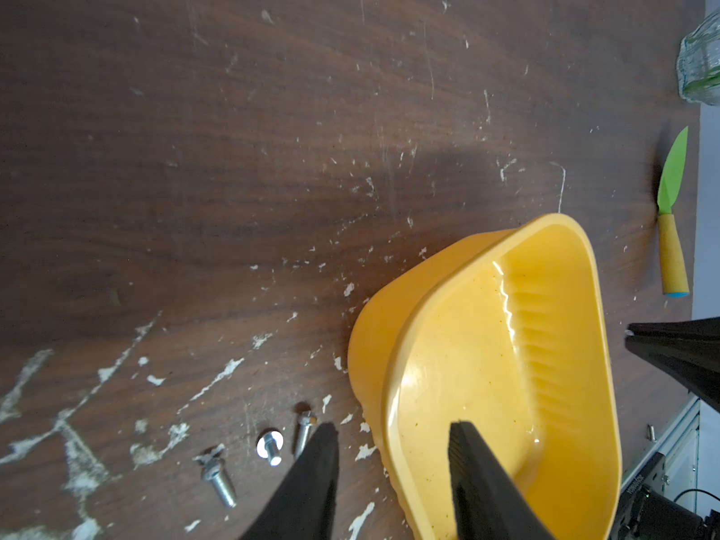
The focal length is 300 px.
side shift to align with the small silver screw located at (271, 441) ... Left: 59 mm.
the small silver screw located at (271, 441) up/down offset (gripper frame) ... Down: 52 mm.
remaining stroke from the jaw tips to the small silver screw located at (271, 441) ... 35 mm.
